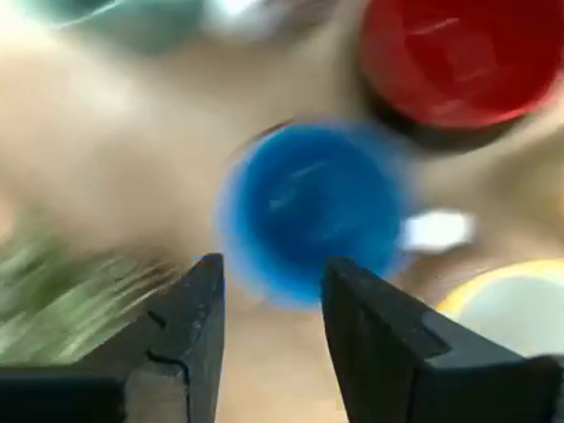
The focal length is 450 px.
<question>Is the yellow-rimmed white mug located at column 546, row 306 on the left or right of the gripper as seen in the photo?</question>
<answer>right</answer>
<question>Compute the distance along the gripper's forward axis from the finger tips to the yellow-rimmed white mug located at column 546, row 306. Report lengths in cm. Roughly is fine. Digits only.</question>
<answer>6</answer>
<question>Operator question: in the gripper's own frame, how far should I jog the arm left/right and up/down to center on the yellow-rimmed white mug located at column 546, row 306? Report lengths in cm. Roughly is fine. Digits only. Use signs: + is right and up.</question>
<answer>(12, -5)</answer>
